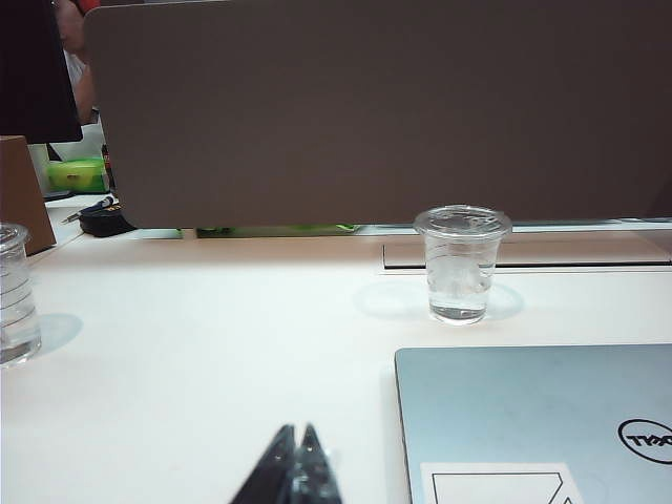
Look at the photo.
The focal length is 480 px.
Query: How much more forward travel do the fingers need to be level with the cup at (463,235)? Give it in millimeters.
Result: 340
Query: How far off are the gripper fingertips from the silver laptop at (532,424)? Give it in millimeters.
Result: 281
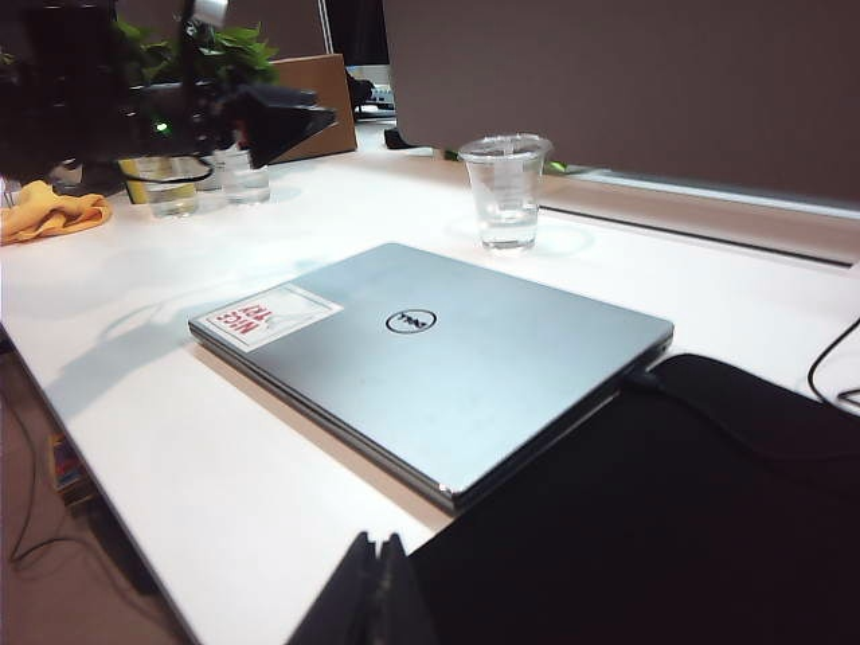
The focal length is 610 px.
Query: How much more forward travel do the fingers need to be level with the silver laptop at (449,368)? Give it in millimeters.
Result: 270
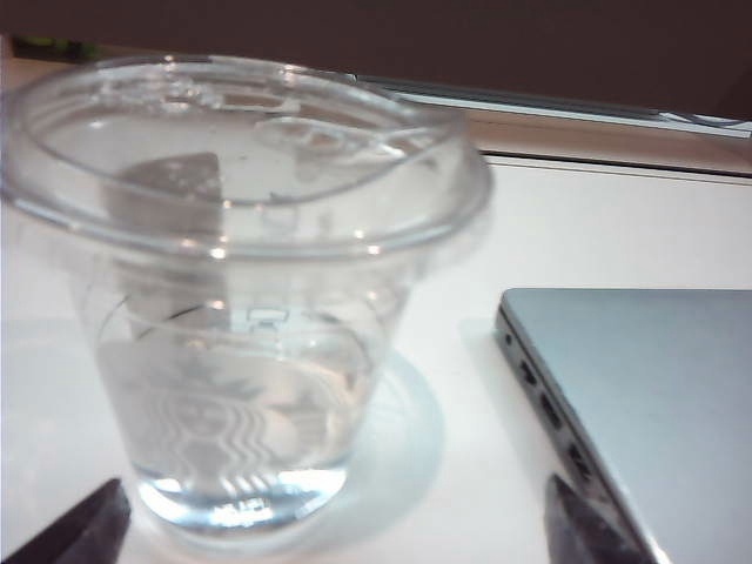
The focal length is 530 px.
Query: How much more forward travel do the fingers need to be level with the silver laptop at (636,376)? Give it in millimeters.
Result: 91
